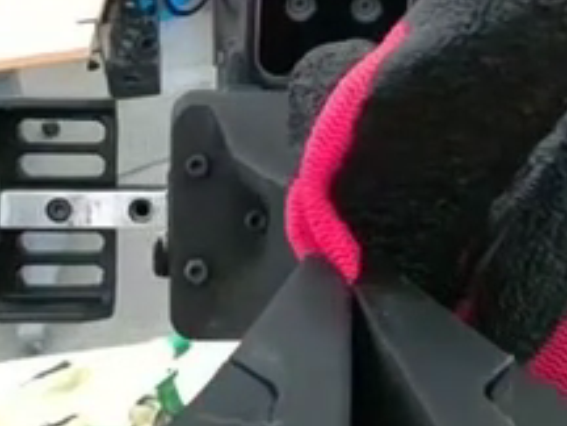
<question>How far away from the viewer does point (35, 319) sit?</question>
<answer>Somewhere near 221 mm.</answer>
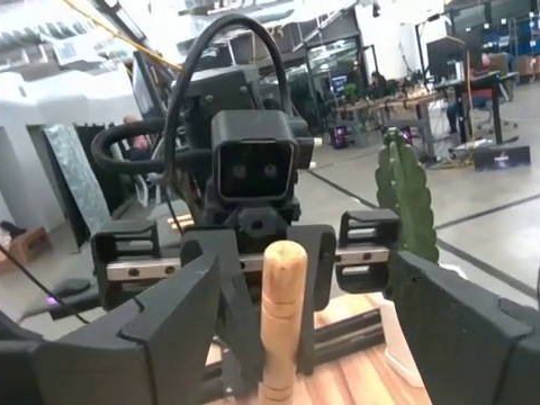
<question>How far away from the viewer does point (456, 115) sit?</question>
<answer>Somewhere near 4809 mm.</answer>
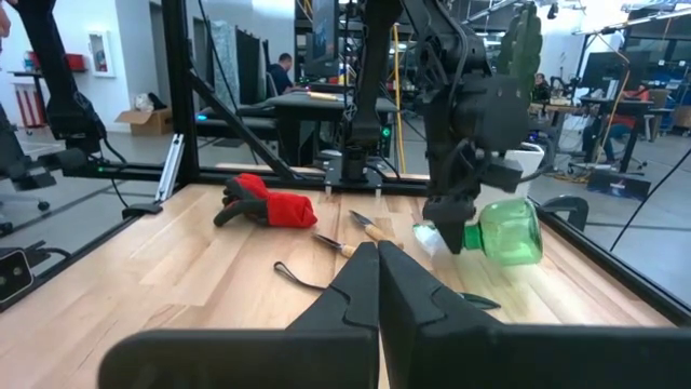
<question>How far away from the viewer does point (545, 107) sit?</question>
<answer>Somewhere near 4956 mm.</answer>
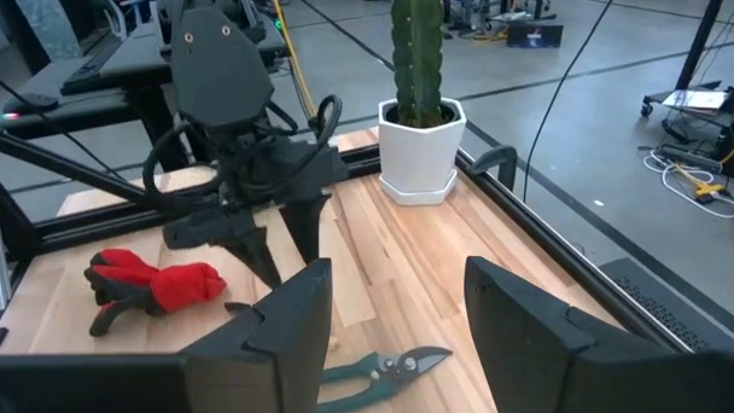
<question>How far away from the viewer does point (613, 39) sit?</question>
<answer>Somewhere near 4113 mm.</answer>
